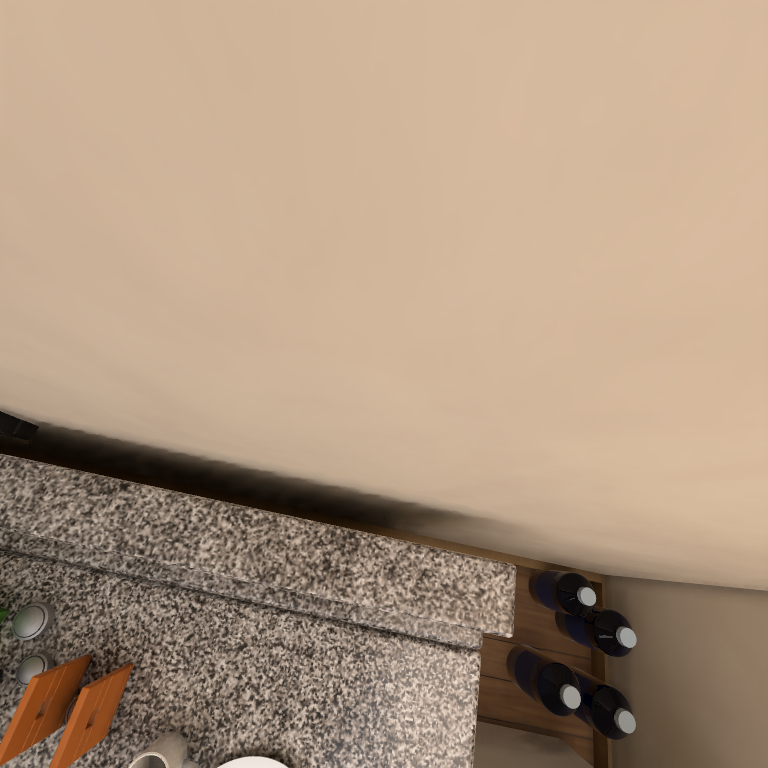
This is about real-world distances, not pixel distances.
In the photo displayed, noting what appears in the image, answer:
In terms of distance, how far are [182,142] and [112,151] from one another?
0.032 meters

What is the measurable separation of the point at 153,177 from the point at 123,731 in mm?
957

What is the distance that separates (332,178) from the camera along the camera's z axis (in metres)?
0.135

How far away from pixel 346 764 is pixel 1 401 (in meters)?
0.895

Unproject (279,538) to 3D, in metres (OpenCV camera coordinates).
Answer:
(-0.190, 0.281, 0.694)

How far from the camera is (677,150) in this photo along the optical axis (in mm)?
106

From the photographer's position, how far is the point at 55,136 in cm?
14.2

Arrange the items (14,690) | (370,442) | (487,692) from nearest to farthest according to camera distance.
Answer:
(370,442) < (14,690) < (487,692)

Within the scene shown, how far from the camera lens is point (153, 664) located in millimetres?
723

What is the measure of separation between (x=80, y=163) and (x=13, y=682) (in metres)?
0.998

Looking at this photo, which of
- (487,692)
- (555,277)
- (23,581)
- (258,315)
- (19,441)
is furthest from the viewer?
(487,692)

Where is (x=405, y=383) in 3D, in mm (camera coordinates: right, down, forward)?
(16, 0, 278)

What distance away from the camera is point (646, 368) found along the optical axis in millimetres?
202

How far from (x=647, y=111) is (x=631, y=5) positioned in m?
0.025

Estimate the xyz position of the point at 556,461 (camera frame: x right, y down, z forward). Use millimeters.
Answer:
(168, 76, 372)

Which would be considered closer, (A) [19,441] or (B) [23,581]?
(B) [23,581]

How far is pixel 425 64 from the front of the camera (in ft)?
0.324

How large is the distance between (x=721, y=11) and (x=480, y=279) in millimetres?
96

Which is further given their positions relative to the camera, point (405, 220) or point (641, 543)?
point (641, 543)

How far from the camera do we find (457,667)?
768 millimetres

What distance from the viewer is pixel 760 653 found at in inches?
39.04

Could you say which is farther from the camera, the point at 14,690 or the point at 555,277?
the point at 14,690

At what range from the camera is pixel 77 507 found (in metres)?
0.682
